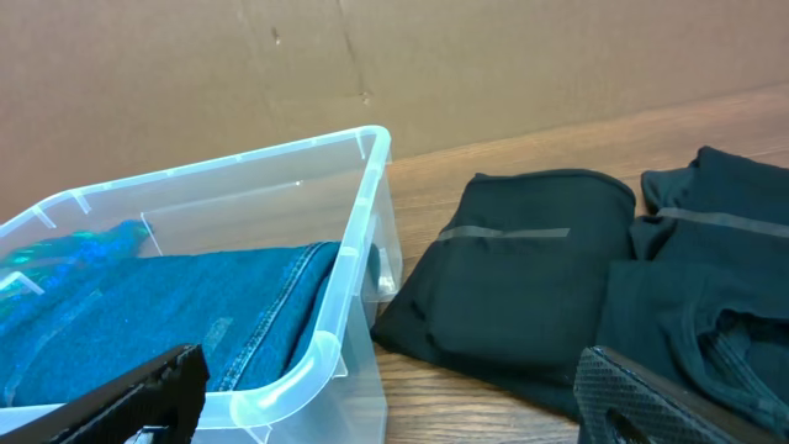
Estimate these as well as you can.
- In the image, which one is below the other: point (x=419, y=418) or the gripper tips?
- In the image, point (x=419, y=418) is below the gripper tips.
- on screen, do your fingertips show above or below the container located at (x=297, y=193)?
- The fingertips appear below the container located at (x=297, y=193) in the shot.
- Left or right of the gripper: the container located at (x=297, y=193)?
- It's left for the container located at (x=297, y=193).
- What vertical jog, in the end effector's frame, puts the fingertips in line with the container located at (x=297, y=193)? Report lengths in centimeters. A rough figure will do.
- Move 7 cm down.
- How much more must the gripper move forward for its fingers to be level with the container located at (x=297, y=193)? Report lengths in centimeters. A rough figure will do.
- About 30 cm.
